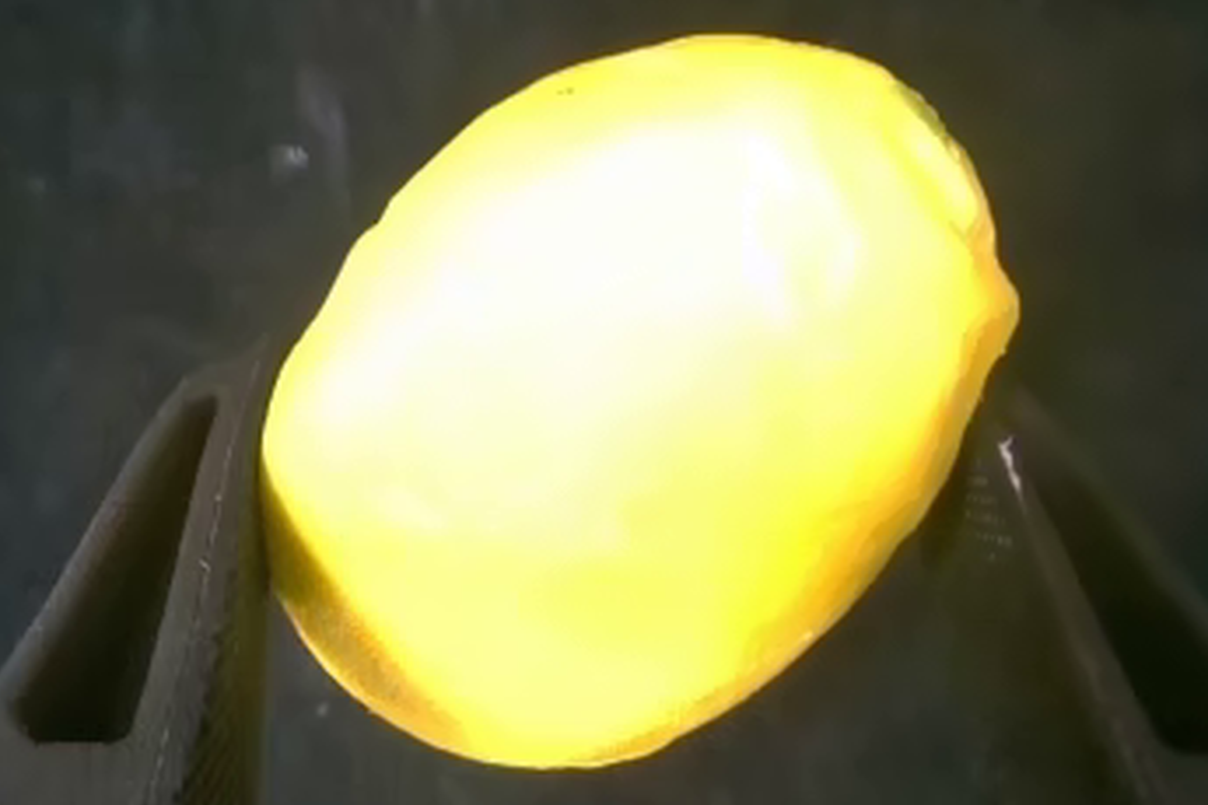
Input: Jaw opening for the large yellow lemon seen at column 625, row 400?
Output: 3 inches
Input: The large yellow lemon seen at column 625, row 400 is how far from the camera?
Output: 4 inches
